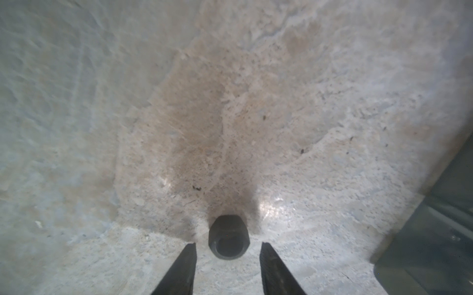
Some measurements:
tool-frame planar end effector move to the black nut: 0.1 centimeters right and 1.2 centimeters up.
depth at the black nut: 8.8 centimeters.
